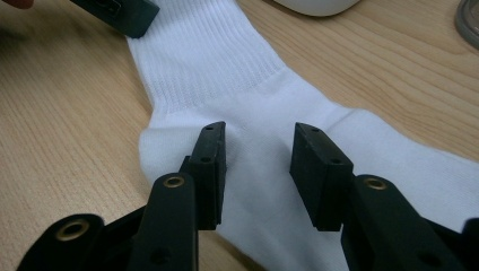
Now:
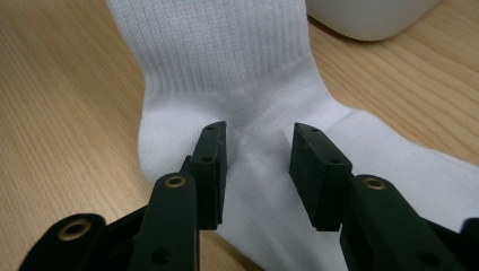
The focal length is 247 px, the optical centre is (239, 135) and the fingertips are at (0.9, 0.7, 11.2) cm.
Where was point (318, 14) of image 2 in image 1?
out of view
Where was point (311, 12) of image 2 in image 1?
out of view
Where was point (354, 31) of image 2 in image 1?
[306, 7]
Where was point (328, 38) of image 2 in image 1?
[286, 17]
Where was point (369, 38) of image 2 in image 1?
[321, 14]
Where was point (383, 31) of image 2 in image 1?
[332, 7]
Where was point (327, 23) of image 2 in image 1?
[282, 2]
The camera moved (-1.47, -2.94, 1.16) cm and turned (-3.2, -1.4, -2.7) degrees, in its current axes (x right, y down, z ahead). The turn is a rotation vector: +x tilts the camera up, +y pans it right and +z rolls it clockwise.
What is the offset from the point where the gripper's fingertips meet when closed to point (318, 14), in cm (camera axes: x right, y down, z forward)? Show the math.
Same point in image 1: out of view, so can't triangulate
Estimated depth ≈ 14.8 cm
Right of the camera = (x - centre x) · depth / focal length = (318 - 239) · 14.8 / 247 = 4.7 cm
Down from the camera = (y - centre y) · depth / focal length = (14 - 135) · 14.8 / 247 = -7.3 cm
Offset = (right, down, depth) - fingertips = (4.7, -7.3, 14.8) - (0.9, 0.7, 11.2) = (3.8, -8.0, 3.6) cm
Between the fingers? no
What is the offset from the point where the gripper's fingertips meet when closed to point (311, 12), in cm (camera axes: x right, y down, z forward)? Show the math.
Same point in image 1: out of view, so can't triangulate
Estimated depth ≈ 15.1 cm
Right of the camera = (x - centre x) · depth / focal length = (311 - 239) · 15.1 / 247 = 4.4 cm
Down from the camera = (y - centre y) · depth / focal length = (12 - 135) · 15.1 / 247 = -7.5 cm
Offset = (right, down, depth) - fingertips = (4.4, -7.5, 15.1) - (0.9, 0.7, 11.2) = (3.5, -8.2, 3.9) cm
Between the fingers? no
